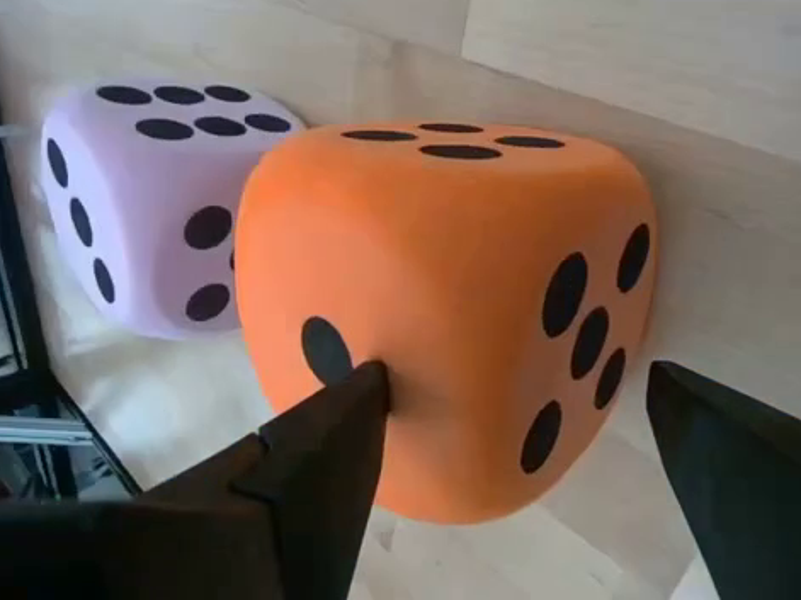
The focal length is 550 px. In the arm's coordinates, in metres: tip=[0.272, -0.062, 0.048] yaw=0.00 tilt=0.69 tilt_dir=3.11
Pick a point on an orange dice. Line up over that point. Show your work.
Orange dice: at (448, 252)
Going straight down, the gripper lands at: (527, 383)
Error right in the image ≈ -0.010 m
Error up in the image ≈ 0.028 m
Image right, in the arm's axes = (cos(yaw), sin(yaw)) = (cos(0.00), sin(0.00)) = (1.000, 0.000)
Image up, in the arm's axes = (-sin(yaw), cos(yaw)) = (0.000, 1.000)
Move = error right * image right + error up * image up = -0.010 * (1.000, 0.000) + 0.028 * (0.000, 1.000) = (-0.010, 0.028) m
Goal = tip + move = (0.272, -0.062) + (-0.010, 0.028) = (0.262, -0.034) m
Distance to move = sqrt((-0.010)^2 + 0.028^2) = 0.030 m
Lined up already (within 0.02 m)? 0.030 >= 0.02, so no
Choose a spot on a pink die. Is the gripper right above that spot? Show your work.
Pink die: at (153, 143)
Going straight down, the gripper lands at: (527, 383)
Error right in the image ≈ -0.140 m
Error up in the image ≈ 0.040 m
Image right, in the arm's axes = (cos(yaw), sin(yaw)) = (cos(0.00), sin(0.00)) = (1.000, 0.000)
Image up, in the arm's axes = (-sin(yaw), cos(yaw)) = (0.000, 1.000)
Move = error right * image right + error up * image up = -0.140 * (1.000, 0.000) + 0.040 * (0.000, 1.000) = (-0.140, 0.040) m
Goal = tip + move = (0.272, -0.062) + (-0.140, 0.040) = (0.132, -0.022) m
Distance to move = sqrt((-0.140)^2 + 0.040^2) = 0.146 m
Lined up (within 0.02 m)? 0.146 >= 0.02, so no
